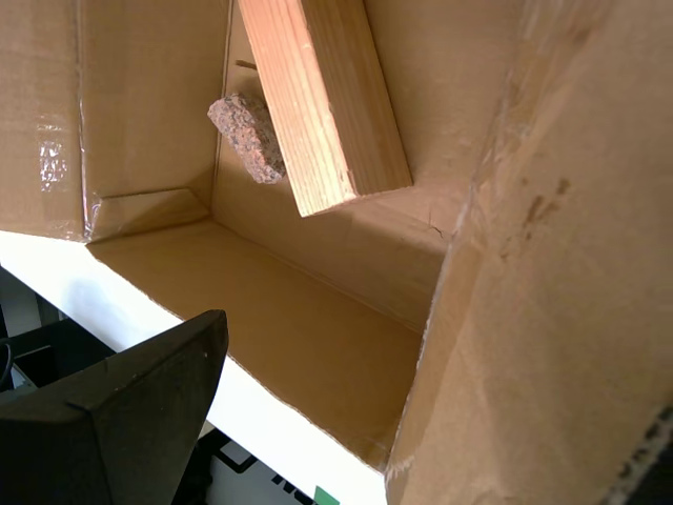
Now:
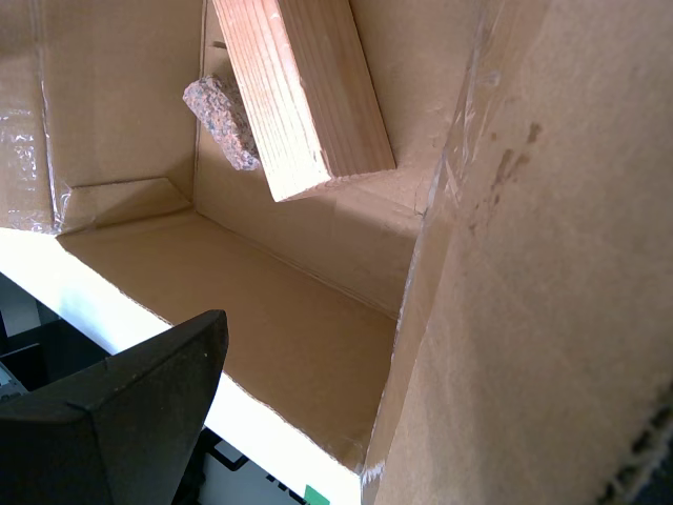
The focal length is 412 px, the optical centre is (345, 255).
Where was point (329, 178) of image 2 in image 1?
[355, 196]
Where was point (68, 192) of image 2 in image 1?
[99, 202]
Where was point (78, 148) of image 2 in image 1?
[109, 161]
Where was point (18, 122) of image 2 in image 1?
[57, 137]
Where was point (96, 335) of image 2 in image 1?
[107, 336]
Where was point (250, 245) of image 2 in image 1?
[268, 254]
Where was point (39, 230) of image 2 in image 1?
[71, 239]
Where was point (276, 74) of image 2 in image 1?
[306, 99]
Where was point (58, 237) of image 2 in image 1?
[88, 245]
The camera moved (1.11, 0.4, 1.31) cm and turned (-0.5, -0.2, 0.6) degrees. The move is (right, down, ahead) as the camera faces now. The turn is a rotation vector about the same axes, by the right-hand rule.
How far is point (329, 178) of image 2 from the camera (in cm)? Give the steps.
In image 1: (355, 196)
Lens distortion: small
With the camera's turn undone = (355, 196) rotated by (0.5, 0.2, -0.6) degrees = (356, 192)
Disparity in x = 356 - 329 = 27 px
Pixels from centre = 356 - 345 = 11 px
Depth = (focal length · move right - pixels from centre · move ahead) / disparity = (412 · 1.11 - 11 · 1.31) / 27 = (457.32 - 14.41) / 27 = 442.91 / 27 = 16.4 cm
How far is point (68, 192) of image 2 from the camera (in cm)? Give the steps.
In image 1: (99, 202)
Lens distortion: small
With the camera's turn undone = (99, 202) rotated by (0.5, 0.2, -0.6) degrees = (100, 201)
Disparity in x = 100 - 68 = 32 px
Pixels from centre = 100 - 345 = -245 px
Depth = (focal length · move right - pixels from centre · move ahead) / disparity = (412 · 1.11 - (-245) · 1.31) / 32 = (457.32 - (-320.95)) / 32 = 778.27 / 32 = 24.3 cm
